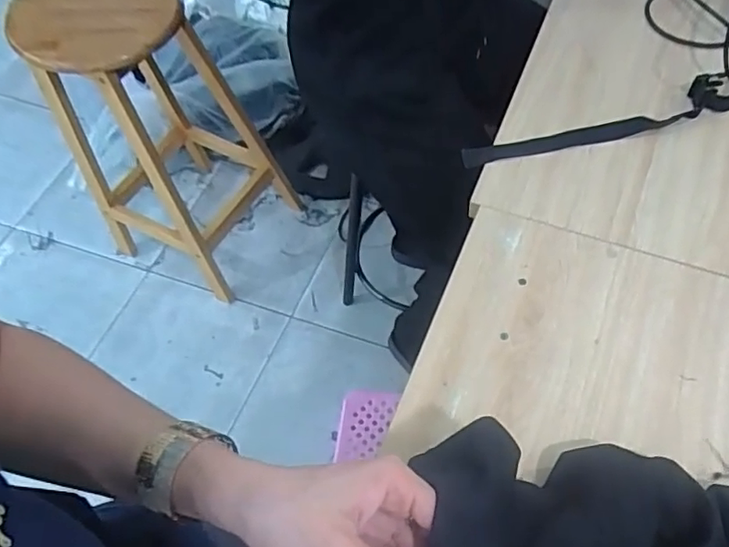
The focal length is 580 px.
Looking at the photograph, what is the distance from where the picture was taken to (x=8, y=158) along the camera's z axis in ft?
5.825

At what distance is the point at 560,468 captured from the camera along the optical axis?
1.485ft

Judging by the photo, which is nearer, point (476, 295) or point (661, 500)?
point (661, 500)

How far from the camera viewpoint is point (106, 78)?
1.061 metres

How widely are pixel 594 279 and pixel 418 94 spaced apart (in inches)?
16.11

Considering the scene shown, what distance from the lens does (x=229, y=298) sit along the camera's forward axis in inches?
58.51

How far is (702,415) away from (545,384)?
5.78 inches

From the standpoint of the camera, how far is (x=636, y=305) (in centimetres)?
55.1

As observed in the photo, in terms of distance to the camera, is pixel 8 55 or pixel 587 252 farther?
pixel 8 55

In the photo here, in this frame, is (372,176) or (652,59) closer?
(652,59)

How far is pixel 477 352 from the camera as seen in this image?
54.5cm

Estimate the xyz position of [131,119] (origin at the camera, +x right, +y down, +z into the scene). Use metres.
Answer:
(-0.392, -0.262, 1.144)

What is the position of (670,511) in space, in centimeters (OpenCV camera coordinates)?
(23.5, 18.3, 40.0)

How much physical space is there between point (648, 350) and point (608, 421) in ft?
0.279

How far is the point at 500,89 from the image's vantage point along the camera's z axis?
96.3 cm

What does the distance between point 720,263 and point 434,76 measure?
18.84 inches

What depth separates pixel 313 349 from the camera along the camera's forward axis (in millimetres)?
1427

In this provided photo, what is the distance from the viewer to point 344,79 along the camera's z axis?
87.7cm

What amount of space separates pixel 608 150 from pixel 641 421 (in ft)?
1.087

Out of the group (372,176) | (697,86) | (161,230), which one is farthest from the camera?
(161,230)

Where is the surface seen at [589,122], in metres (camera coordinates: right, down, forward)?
(0.271, -0.178, 0.679)

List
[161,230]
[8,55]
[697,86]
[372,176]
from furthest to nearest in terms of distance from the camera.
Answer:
[8,55]
[161,230]
[372,176]
[697,86]

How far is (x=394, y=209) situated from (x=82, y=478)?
71.6 centimetres
